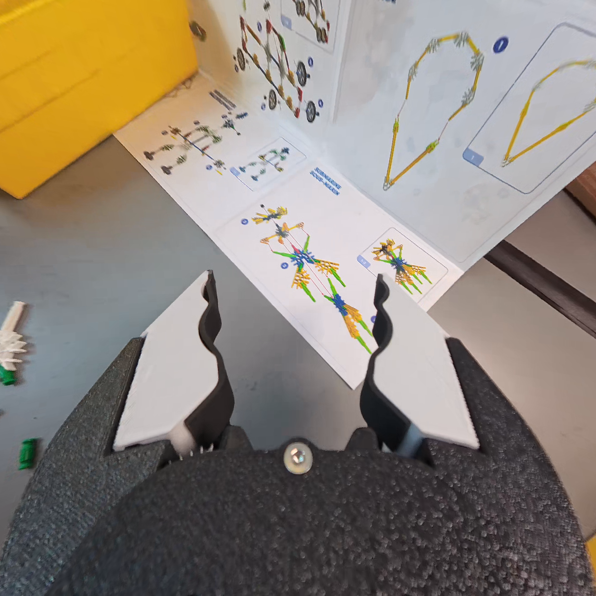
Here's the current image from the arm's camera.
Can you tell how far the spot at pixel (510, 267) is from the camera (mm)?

225 millimetres

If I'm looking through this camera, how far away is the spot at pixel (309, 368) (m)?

0.191 metres

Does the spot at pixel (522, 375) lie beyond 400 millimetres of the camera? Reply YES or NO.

NO

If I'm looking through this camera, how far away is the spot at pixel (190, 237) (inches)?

9.3 inches

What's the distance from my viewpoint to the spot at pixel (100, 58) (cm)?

23.8 centimetres

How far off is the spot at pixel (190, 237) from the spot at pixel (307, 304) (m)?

0.128 metres

